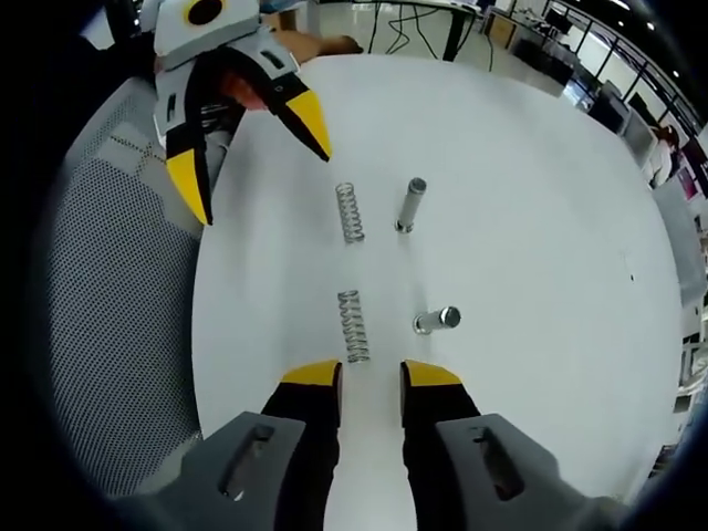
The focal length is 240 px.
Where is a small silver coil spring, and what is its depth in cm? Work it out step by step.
Location: (350, 304)
Opposite edges: (347, 291), (359, 361)
Size in pixels = √((359 − 347)² + (361 − 291)²) = 71 px
Physical size ≈ 5.3 cm
Depth = focal length × physical size / size in pixels = 240 × 5.3 / 71 = 17.9 cm
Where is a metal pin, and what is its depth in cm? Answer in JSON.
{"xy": [416, 187], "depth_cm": 14.0}
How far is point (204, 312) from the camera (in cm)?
17.0
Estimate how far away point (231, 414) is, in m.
0.140
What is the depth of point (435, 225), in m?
0.197
